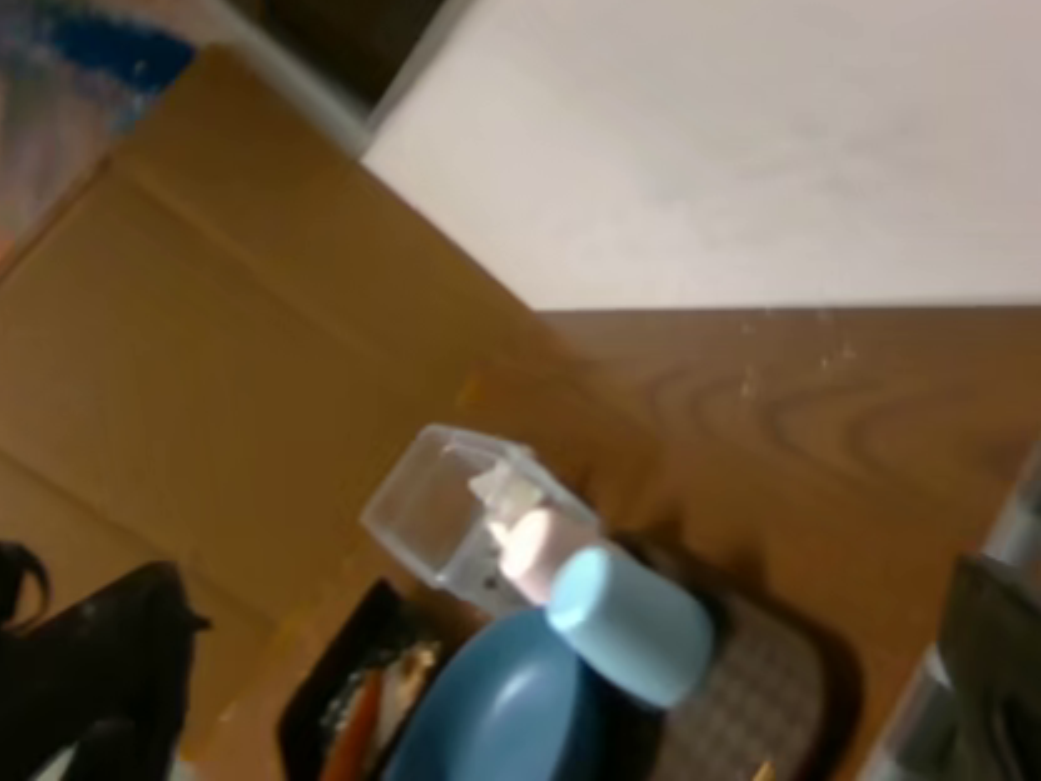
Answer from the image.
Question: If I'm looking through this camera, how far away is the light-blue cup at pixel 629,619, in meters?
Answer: I'd say 0.473 meters.

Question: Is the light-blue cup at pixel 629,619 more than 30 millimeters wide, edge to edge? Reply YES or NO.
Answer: YES

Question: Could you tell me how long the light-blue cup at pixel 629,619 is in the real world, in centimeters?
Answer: Best guess, 10.3 centimeters.

